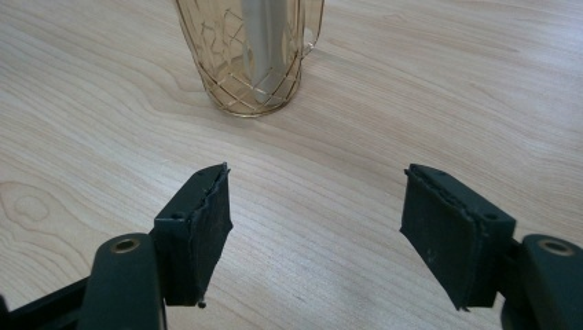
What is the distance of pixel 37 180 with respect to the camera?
0.185 meters

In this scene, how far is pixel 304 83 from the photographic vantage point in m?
0.226

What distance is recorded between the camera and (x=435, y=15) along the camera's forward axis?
0.883ft

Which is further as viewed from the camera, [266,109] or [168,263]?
[266,109]

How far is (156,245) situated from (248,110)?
14.6 centimetres

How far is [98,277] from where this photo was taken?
0.057 meters

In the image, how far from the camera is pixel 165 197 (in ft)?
0.581

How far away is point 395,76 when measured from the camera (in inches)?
8.96

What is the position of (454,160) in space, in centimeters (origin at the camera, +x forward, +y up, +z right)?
(18.6, 0.3, 10.2)

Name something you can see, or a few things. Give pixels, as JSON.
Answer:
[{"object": "amber glass cup", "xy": [250, 55]}]

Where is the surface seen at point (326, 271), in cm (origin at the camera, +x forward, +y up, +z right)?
(15.3, -5.5, 1.8)

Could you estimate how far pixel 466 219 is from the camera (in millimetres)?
71

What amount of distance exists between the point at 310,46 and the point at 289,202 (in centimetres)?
13.0

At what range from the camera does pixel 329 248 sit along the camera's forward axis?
15.9cm

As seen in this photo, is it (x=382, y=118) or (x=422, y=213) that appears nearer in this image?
(x=422, y=213)

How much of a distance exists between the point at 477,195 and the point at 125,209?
17.5 cm

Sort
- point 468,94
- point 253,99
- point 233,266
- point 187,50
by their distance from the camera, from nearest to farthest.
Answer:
point 233,266 < point 253,99 < point 468,94 < point 187,50

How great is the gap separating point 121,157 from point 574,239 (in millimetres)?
267
